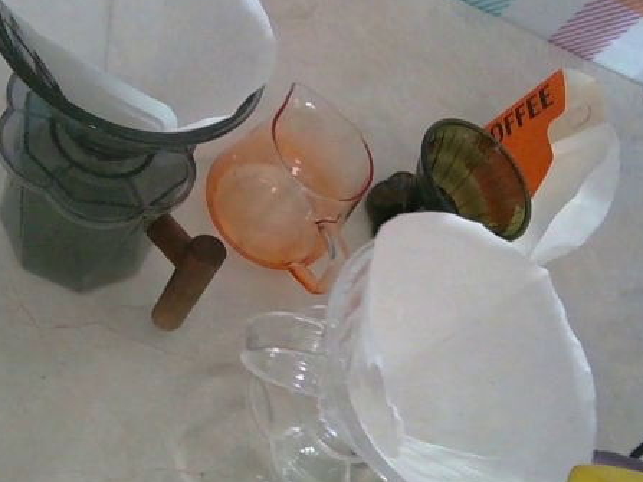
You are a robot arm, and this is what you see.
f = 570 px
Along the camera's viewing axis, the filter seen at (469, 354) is 7.6 inches out.
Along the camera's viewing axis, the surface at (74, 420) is 11.5 inches out.
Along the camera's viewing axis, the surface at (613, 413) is 20.9 inches out.
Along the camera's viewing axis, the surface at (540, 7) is 29.6 inches out.
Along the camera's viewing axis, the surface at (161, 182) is 10.8 inches out.
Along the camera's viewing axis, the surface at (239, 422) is 13.5 inches out.
